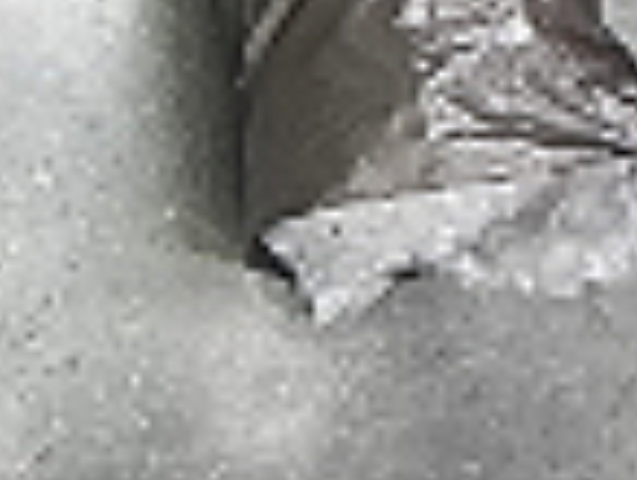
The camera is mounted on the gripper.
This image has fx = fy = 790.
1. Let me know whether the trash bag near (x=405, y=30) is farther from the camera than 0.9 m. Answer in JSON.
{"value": false}
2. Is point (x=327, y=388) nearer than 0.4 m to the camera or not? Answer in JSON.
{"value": false}
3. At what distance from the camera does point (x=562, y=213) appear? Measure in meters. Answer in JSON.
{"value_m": 0.562}
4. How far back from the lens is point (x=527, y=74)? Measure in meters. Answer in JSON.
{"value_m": 0.465}
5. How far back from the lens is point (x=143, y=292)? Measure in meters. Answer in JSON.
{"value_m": 0.588}
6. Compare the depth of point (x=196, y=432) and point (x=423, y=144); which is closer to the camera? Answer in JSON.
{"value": "point (x=423, y=144)"}
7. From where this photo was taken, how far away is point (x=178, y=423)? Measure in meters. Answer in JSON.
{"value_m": 0.600}
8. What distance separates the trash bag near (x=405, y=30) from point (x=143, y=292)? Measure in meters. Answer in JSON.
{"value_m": 0.274}
